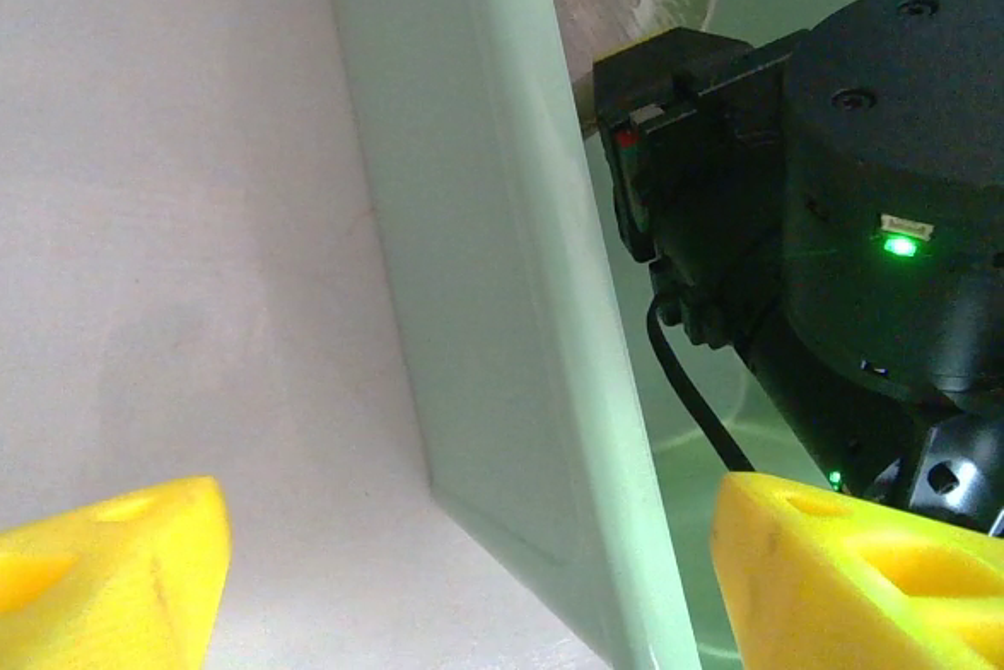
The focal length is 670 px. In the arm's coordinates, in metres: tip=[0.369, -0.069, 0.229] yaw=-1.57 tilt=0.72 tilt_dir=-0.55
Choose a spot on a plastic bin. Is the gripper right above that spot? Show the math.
Plastic bin: at (588, 489)
Where the gripper would land: (262, 410)
Error right in the picture ≈ 0.039 m
Error up in the picture ≈ -0.006 m
Picture right, in the arm's axes = (cos(yaw), sin(yaw)) = (cos(-1.57), sin(-1.57)) = (0.001, -1.000)
Picture up, in the arm's axes = (-sin(yaw), cos(yaw)) = (1.000, 0.001)
Move = error right × picture right + error up × picture up = 0.039 × (0.001, -1.000) + (-0.006) × (1.000, 0.001) = (-0.006, -0.039) m
New position = tip + move = (0.369, -0.069) + (-0.006, -0.039) = (0.363, -0.108) m
Length of the move = √((-0.006)² + (-0.039)²) = 0.039 m
Lined up (within 0.02 m)? 0.039 ≥ 0.02, so no
